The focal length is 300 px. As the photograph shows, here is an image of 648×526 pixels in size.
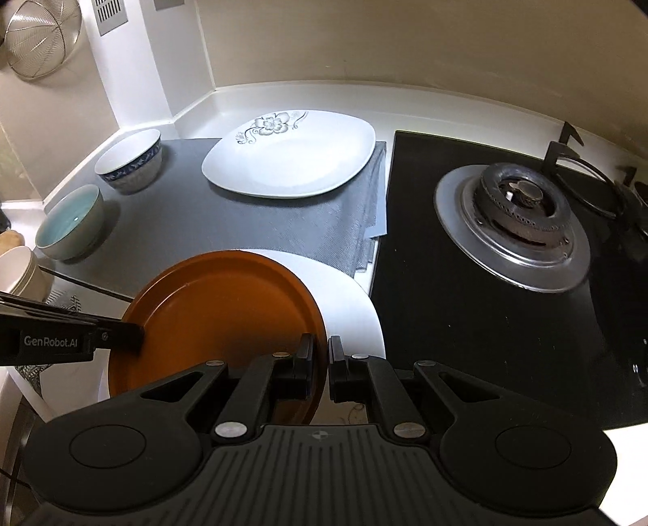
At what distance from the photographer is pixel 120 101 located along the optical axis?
388mm

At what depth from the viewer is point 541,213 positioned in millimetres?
255

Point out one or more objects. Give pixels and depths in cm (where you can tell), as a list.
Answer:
- round silver burner [512,226]: 24.9 cm
- metal vent [109,15]
- wire strainer [39,39]
- black glass stove [465,283]

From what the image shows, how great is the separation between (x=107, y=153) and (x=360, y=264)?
42.1cm

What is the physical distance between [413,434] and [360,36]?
497mm

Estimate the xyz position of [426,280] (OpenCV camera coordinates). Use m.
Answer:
(0.092, 0.007, 0.250)

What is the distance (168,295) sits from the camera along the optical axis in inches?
7.06

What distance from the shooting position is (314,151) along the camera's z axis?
0.376 m

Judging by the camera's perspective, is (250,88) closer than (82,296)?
No

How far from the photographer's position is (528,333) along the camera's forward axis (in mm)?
207

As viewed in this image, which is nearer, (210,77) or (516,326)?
(516,326)

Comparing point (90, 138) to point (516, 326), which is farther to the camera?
point (90, 138)

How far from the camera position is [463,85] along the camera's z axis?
0.368m

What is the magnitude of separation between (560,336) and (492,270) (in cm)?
9.1

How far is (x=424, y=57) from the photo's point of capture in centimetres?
35.6

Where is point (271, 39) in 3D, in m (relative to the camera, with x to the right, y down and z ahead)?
(-0.079, -0.386, 0.390)

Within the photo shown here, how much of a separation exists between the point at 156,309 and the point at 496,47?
0.525m

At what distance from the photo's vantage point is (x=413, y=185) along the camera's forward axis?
13.02 inches
